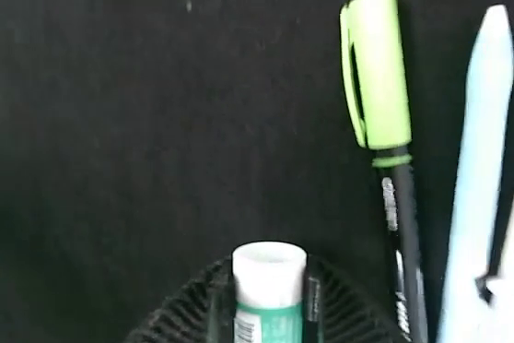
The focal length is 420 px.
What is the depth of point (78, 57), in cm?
12.9
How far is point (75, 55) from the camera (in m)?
0.129
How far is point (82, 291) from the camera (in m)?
0.157
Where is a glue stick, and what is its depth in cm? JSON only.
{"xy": [269, 268], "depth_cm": 11.8}
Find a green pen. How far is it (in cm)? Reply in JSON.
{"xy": [369, 21], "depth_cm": 10.9}
